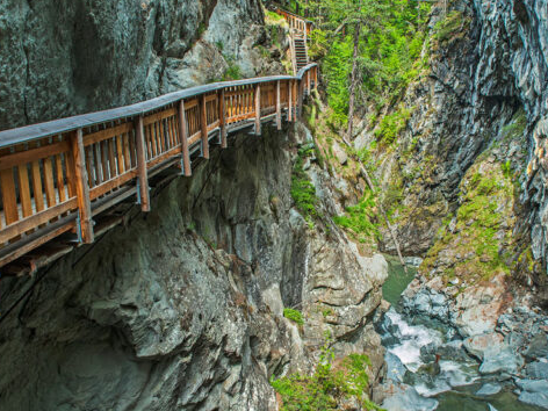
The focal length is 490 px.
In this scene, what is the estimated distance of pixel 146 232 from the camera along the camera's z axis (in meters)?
8.58

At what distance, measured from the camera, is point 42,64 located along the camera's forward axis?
6.64m

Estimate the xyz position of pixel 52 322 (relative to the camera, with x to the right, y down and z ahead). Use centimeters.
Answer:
(-296, 159, 683)

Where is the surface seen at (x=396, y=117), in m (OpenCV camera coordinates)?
(8.67, -6.14, 34.33)

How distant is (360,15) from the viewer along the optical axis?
2661 cm

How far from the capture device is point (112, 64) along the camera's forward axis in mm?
8376

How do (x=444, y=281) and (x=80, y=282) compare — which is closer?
(x=80, y=282)

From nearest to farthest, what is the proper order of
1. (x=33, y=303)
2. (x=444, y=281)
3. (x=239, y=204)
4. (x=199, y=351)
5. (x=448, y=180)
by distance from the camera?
(x=33, y=303) → (x=199, y=351) → (x=239, y=204) → (x=444, y=281) → (x=448, y=180)

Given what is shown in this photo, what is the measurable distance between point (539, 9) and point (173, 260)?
20058 millimetres

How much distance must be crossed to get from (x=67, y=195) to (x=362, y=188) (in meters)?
20.8

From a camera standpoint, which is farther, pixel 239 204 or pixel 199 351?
pixel 239 204

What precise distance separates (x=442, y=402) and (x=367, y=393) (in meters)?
3.76

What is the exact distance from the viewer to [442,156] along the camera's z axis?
31.2 meters

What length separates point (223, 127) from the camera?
32.2 ft

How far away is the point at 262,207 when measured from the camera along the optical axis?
14.9m

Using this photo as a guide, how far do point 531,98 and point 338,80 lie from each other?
14607 mm

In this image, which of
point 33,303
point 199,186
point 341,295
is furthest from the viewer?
point 341,295

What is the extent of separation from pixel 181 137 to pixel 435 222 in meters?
25.3

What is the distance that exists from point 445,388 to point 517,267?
836 cm

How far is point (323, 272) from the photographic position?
655 inches

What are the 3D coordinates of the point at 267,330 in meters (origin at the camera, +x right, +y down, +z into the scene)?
(-0.15, 3.27, 12.72)

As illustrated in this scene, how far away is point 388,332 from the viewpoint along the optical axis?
21.1 metres
